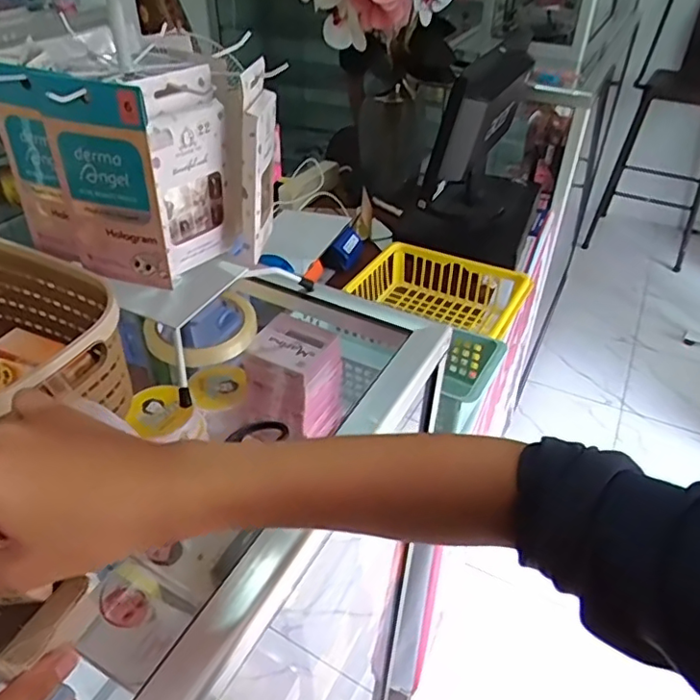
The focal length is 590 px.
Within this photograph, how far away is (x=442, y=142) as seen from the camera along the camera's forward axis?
943 mm

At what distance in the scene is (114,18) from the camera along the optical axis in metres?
0.406

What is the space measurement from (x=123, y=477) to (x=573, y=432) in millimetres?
1851

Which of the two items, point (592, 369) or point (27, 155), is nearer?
point (27, 155)

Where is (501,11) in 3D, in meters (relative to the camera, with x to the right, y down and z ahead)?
(0.359, -0.803, 1.388)

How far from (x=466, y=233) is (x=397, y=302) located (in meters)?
0.206

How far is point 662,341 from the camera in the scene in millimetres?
2204

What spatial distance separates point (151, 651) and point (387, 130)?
1.048 metres

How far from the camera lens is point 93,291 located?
0.432 meters

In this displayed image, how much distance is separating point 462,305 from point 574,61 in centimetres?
74.1

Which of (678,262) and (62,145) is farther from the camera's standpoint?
(678,262)

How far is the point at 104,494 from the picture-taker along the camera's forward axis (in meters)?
0.263

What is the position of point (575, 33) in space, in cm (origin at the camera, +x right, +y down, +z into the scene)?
(47.3, -66.4, 122.9)

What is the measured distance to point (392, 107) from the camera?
1175mm

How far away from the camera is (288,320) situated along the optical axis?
2.059ft

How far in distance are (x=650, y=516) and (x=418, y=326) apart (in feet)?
0.965

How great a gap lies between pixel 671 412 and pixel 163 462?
1.941m

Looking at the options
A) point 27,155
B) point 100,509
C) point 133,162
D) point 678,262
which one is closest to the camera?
point 100,509

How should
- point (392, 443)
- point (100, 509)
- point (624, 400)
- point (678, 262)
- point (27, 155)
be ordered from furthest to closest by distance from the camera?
point (678, 262), point (624, 400), point (27, 155), point (392, 443), point (100, 509)

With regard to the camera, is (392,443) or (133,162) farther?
(133,162)

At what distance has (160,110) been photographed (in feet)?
1.296

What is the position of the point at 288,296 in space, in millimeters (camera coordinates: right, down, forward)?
(-61, -53, 587)

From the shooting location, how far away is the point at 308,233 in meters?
1.029
